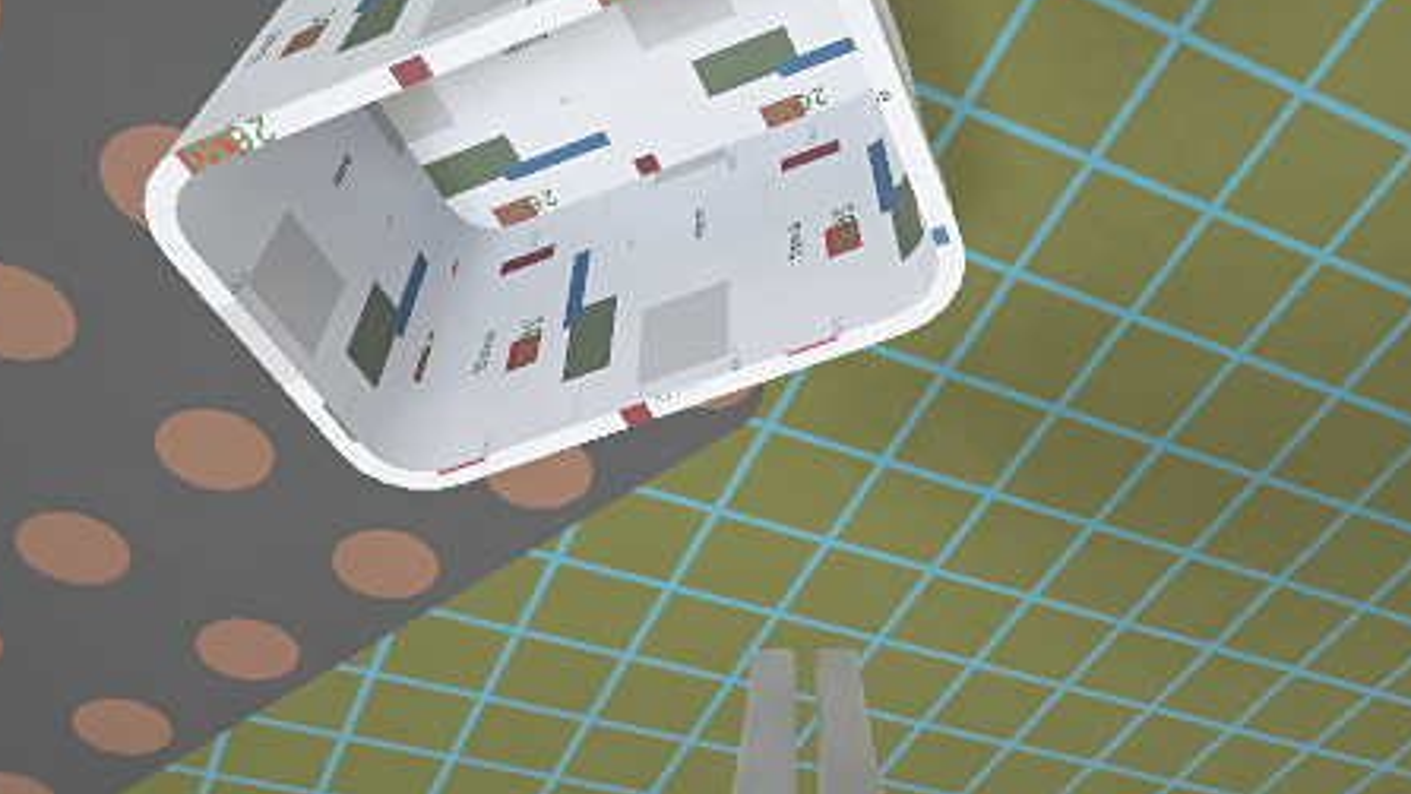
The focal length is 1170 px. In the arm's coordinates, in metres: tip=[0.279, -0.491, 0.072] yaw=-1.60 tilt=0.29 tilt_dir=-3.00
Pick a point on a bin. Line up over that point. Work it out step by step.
Bin: pixel (571, 153)
Spot straight below the gripper: (782, 355)
Error right in the image ≈ -0.043 m
Error up in the image ≈ -0.004 m
Image right, in the arm's axes = (cos(yaw), sin(yaw)) = (cos(-1.60), sin(-1.60)) = (-0.029, -1.000)
Image up, in the arm's axes = (-sin(yaw), cos(yaw)) = (1.000, -0.029)
Move = error right × image right + error up × image up = -0.043 × (-0.029, -1.000) + (-0.004) × (1.000, -0.029) = (-0.003, 0.043) m
Goal = tip + move = (0.279, -0.491) + (-0.003, 0.043) = (0.276, -0.448) m
Distance to move = √((-0.003)² + 0.043²) = 0.043 m
Lined up to begin with (within 0.02 m)? 0.043 ≥ 0.02, so no
